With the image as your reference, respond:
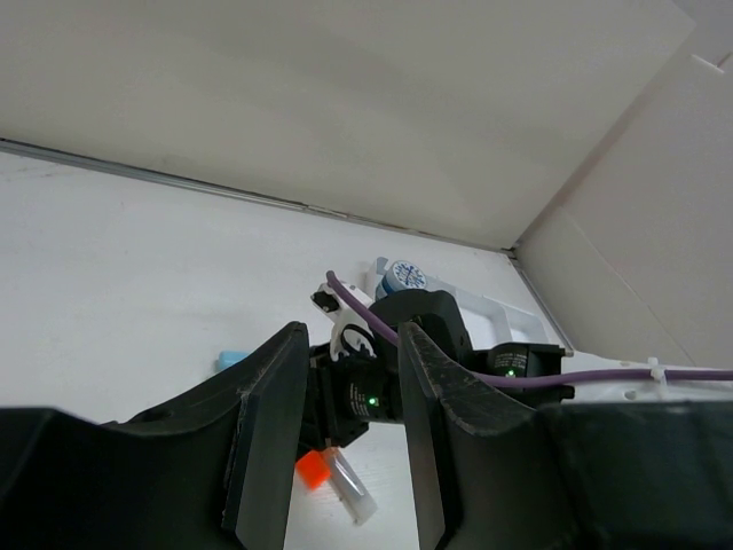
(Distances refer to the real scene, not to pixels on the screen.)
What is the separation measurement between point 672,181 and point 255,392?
0.970 meters

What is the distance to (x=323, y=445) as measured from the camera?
424mm

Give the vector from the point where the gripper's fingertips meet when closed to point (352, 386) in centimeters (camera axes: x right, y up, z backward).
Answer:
(-1.0, -7.9, -25.4)

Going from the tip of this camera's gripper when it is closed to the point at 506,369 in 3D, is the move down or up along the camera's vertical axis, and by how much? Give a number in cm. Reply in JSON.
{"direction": "down", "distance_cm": 5.3}

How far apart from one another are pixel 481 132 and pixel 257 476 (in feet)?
2.805

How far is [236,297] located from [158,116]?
0.299 m

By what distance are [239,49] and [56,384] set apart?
1.565 ft

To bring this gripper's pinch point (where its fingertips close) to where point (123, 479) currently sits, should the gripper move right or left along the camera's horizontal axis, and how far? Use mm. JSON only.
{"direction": "left", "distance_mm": 19}

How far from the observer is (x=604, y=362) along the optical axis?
33.9 cm

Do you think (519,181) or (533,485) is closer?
(533,485)

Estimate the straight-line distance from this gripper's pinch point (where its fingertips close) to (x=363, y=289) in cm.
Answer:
58.8

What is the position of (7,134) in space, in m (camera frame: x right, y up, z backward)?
(-0.498, 0.201, -0.609)

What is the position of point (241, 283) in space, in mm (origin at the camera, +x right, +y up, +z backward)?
(-178, -3, -621)

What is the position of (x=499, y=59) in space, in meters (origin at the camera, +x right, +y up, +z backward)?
(0.216, 0.370, -0.740)

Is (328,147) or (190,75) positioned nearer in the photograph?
(190,75)

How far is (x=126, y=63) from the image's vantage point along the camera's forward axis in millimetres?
588

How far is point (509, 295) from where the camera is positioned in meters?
0.946

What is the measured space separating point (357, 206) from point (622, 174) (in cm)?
55.1

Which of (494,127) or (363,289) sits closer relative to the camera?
(363,289)

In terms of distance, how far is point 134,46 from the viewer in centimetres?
57.6

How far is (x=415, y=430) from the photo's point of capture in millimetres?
94

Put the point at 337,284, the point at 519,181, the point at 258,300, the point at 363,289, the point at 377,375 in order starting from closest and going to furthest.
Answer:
the point at 377,375 → the point at 337,284 → the point at 258,300 → the point at 363,289 → the point at 519,181

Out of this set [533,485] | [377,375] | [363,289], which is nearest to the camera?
[533,485]

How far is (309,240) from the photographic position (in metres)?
0.760

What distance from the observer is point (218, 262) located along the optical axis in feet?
2.059

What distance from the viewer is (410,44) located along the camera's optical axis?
2.224ft

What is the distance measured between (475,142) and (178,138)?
0.528m
